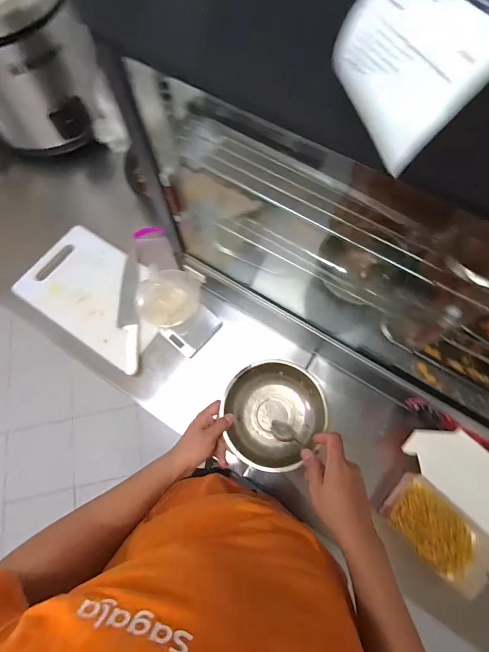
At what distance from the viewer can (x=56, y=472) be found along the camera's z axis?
4.585 ft

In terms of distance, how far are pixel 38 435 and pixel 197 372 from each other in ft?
3.810

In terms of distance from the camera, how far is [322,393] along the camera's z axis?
594mm

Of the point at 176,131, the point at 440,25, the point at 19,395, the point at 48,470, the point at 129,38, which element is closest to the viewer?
the point at 440,25

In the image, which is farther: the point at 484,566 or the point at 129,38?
the point at 484,566

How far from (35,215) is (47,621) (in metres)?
1.241

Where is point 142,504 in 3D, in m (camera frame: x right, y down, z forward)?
(-0.154, 0.270, 0.470)

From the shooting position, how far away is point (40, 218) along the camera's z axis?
43.80 inches

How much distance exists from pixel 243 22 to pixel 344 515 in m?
0.613

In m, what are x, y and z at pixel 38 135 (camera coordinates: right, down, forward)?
(-0.609, -0.564, 0.921)

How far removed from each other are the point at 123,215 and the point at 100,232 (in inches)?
4.78

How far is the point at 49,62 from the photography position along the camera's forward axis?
2.588 feet

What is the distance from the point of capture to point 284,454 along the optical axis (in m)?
0.603

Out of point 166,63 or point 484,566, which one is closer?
point 166,63

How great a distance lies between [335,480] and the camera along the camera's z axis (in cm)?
44.2

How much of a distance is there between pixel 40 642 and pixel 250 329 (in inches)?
25.86

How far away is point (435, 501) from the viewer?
641 millimetres

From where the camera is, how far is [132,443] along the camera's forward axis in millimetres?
1412

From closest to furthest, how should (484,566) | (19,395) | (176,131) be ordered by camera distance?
(176,131) < (484,566) < (19,395)

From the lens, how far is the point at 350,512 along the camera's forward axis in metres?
0.423

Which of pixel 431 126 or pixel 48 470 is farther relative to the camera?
pixel 48 470

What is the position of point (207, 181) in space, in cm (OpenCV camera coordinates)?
(-6.4, -25.0, 53.9)

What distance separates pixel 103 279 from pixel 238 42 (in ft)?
2.179
